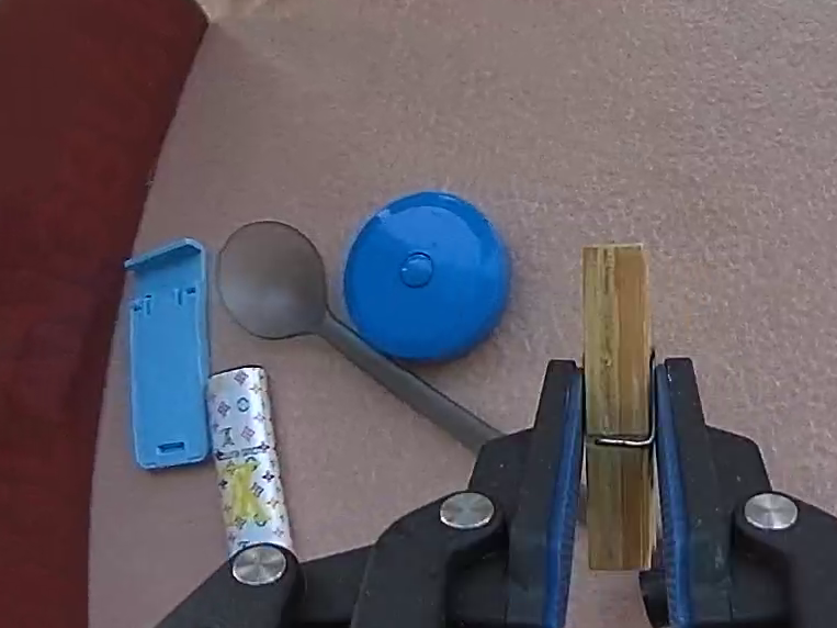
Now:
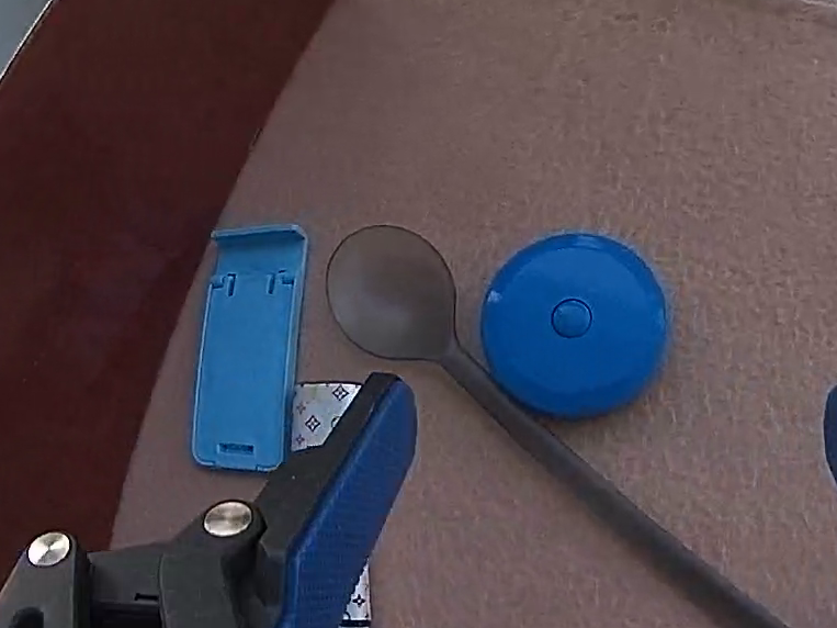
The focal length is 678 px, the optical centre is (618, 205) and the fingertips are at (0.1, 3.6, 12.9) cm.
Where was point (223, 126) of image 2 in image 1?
[119, 168]
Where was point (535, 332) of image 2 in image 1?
[387, 289]
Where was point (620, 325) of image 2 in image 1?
[460, 269]
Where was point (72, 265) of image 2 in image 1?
[8, 311]
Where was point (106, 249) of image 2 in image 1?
[38, 299]
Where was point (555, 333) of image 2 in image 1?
[405, 286]
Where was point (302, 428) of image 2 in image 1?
[216, 415]
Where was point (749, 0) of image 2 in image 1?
out of view
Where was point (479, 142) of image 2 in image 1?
[332, 132]
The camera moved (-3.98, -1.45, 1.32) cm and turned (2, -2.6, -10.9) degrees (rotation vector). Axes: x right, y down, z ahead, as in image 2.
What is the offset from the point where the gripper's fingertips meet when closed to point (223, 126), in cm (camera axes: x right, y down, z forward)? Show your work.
Match in image 1: (119, 168)
Lens distortion: too large to triangulate
Depth ≈ 20.4 cm
Right of the camera ≈ -13.6 cm
Down from the camera ≈ -2.7 cm
From the fingertips = (right, down, depth) - fingertips = (-13.6, -2.7, 20.4) - (0.1, 3.6, 12.9) = (-13.7, -6.3, 7.5) cm
If I closed now, would that point be between the fingertips? no
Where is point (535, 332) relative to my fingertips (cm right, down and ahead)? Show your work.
Match in image 1: (387, 289)
Lens distortion: too large to triangulate
Depth ≈ 17.4 cm
Right of the camera = (x - centre x) * depth / focal length = (535 - 618) * 17.4 / 678 = -2.1 cm
Down from the camera = (y - centre y) * depth / focal length = (332 - 205) * 17.4 / 678 = 3.3 cm
From the fingertips = (right, down, depth) - fingertips = (-2.1, 3.3, 17.4) - (0.1, 3.6, 12.9) = (-2.2, -0.3, 4.5) cm
If I closed now, would that point be between the fingertips? no
